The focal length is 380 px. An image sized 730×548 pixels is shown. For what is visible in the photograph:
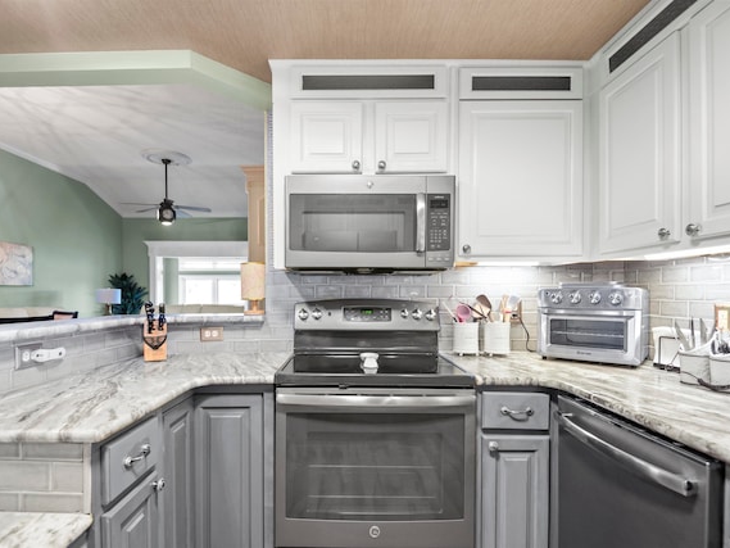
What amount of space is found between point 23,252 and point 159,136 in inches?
86.6

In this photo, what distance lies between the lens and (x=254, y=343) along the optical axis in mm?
2041

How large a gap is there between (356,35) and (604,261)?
154 cm

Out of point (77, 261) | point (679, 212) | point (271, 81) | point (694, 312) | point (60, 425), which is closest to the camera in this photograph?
point (60, 425)

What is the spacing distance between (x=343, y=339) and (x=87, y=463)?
1.16 metres

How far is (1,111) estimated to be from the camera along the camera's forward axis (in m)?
3.28

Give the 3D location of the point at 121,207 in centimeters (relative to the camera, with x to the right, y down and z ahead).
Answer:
(-418, -114, 638)

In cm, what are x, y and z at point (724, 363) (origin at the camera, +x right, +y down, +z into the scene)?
(113, 28, 128)

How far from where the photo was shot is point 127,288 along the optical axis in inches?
248

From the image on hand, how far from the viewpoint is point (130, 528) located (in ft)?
3.30

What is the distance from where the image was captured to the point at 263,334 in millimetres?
2049

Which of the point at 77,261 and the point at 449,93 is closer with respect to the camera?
the point at 449,93

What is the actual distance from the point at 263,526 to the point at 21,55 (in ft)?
7.92

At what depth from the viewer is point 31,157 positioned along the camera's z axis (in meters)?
4.46

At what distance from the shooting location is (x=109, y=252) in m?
6.20

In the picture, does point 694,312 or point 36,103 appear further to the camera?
point 36,103

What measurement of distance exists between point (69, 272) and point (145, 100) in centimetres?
340

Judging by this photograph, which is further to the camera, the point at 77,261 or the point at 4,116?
the point at 77,261

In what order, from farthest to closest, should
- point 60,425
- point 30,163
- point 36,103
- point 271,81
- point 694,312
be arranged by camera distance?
point 30,163, point 36,103, point 271,81, point 694,312, point 60,425

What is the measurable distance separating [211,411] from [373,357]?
27.0 inches

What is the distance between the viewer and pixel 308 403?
1440mm

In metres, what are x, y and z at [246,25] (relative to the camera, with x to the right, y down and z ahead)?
(-0.48, -1.01, 1.54)

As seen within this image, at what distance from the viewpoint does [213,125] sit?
3.67 m
